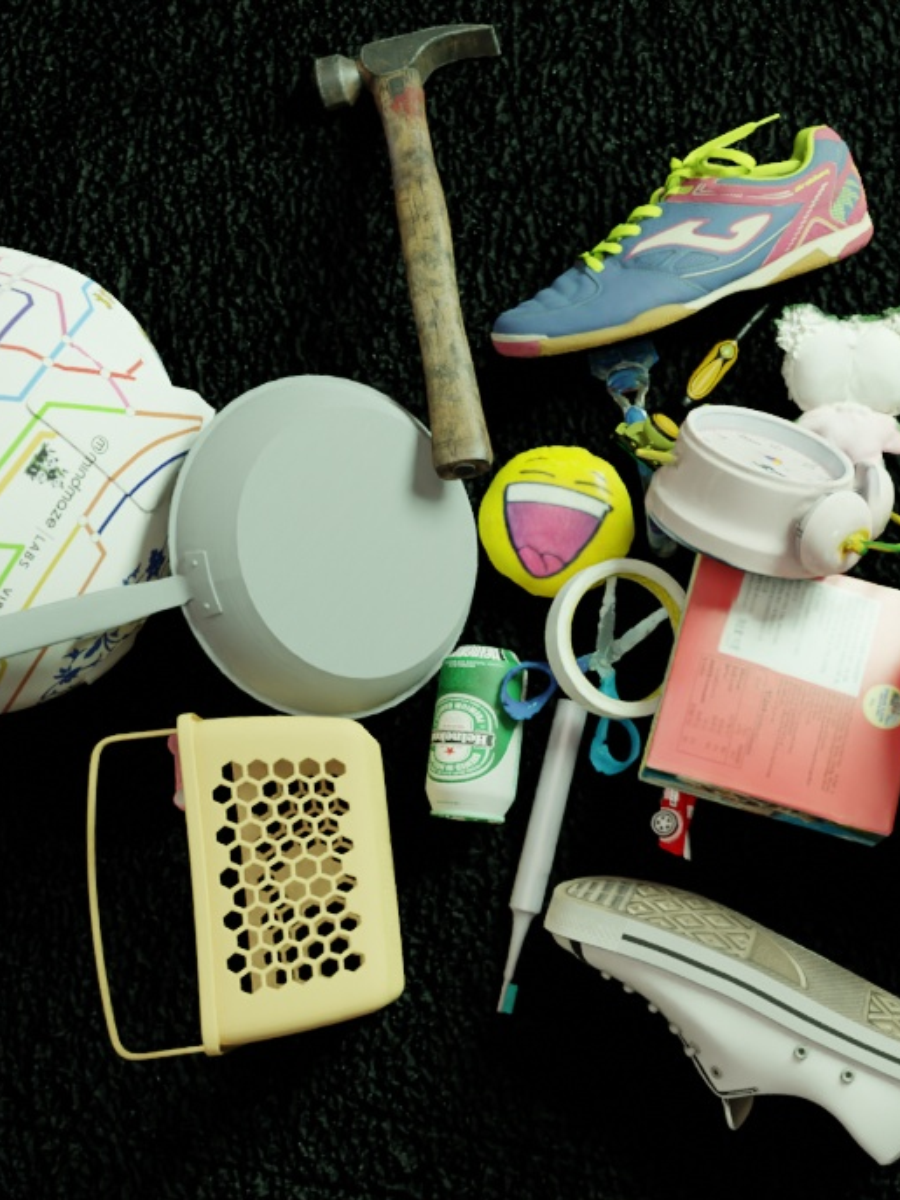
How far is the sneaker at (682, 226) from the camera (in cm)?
97.5
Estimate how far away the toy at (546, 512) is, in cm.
97.6
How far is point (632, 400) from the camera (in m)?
0.98
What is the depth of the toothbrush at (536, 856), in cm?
95.4
